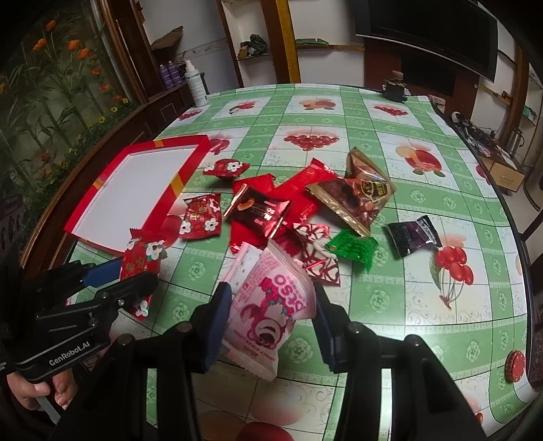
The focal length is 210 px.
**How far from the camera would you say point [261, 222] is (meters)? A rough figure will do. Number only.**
0.21

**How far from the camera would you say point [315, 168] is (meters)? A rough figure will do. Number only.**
0.26

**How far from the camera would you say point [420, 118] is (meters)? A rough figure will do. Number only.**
0.35

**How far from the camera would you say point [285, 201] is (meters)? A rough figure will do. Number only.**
0.21

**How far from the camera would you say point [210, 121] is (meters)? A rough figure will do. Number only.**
0.46

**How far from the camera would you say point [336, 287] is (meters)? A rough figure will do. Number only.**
0.19

